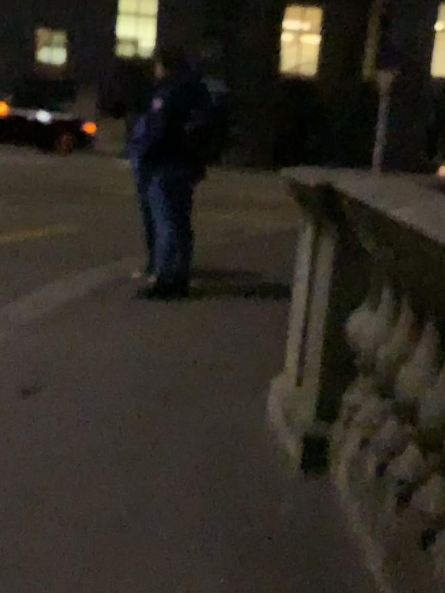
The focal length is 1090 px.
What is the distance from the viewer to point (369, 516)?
3264mm

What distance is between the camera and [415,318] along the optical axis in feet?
10.1

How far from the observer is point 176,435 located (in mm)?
4289

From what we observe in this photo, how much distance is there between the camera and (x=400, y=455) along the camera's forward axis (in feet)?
10.2

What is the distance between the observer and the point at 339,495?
3.65 meters

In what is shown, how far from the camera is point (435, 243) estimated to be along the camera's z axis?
8.22ft
